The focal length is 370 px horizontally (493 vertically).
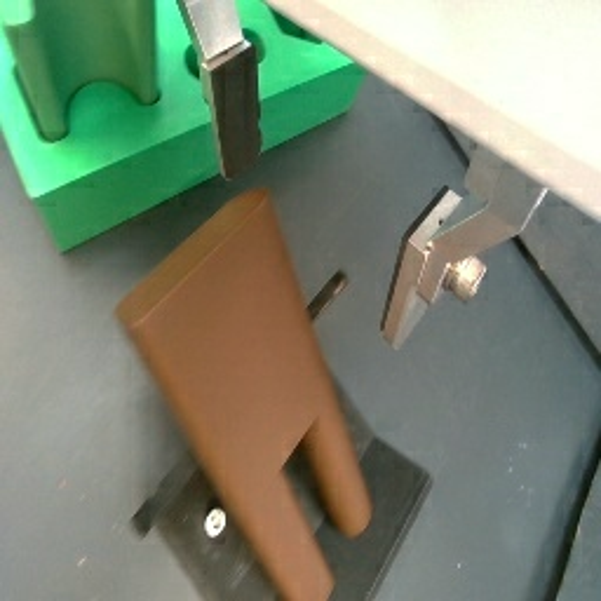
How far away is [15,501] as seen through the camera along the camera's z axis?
0.585 ft

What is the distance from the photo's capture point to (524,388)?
0.972 feet

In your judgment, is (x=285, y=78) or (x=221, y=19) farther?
(x=285, y=78)

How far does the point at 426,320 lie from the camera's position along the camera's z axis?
28.1cm

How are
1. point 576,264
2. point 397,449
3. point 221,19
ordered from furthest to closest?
point 576,264, point 397,449, point 221,19

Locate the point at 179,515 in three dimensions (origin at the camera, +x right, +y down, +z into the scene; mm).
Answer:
(-60, 85, 192)

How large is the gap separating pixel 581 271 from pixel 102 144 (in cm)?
37.2

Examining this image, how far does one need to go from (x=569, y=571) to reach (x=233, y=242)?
0.964 feet

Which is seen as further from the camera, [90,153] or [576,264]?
[576,264]

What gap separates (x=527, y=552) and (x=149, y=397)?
272 millimetres

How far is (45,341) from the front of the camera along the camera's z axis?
19.8cm

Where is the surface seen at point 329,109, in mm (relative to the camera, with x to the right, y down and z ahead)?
(28, -112, 284)

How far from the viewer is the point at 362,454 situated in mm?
232

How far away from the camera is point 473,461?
0.867 ft

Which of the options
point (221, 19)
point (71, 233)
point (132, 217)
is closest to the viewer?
point (221, 19)

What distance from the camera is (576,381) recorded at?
316 millimetres

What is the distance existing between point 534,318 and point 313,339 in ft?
0.844

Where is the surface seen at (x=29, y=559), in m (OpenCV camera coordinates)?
(-0.127, 0.094, 0.175)

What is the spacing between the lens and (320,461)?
178 mm

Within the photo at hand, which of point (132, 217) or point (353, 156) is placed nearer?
point (132, 217)

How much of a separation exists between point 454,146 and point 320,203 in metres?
0.150

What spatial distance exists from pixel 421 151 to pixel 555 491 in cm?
23.3

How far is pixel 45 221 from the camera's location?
0.603 feet
